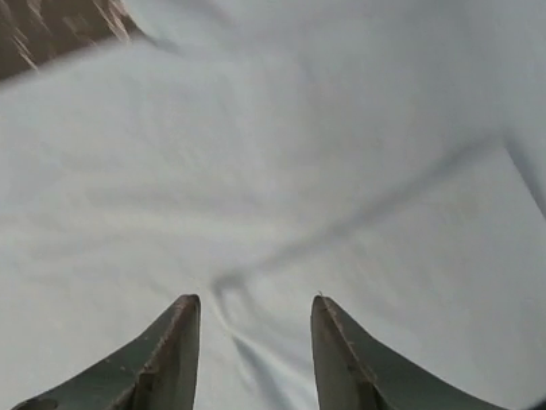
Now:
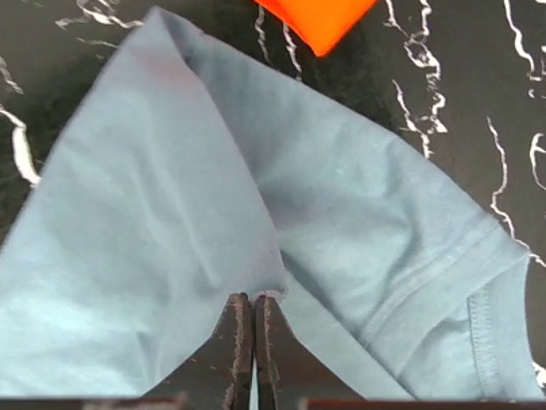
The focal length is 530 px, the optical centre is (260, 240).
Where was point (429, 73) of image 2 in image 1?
out of view
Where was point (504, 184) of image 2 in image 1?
out of view
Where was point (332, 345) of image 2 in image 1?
[540, 261]
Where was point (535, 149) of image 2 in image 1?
out of view
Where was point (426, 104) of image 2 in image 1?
out of view
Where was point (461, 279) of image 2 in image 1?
out of view
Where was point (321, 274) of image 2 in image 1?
out of view
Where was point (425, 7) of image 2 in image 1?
out of view
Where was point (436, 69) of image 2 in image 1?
out of view
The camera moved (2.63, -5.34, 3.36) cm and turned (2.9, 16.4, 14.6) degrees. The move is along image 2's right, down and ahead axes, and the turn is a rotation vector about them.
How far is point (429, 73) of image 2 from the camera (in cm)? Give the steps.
Same point in image 1: out of view, so can't triangulate
Depth ≈ 24.5 cm
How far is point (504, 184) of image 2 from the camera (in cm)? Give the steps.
Same point in image 1: out of view, so can't triangulate
Depth ≈ 25.4 cm
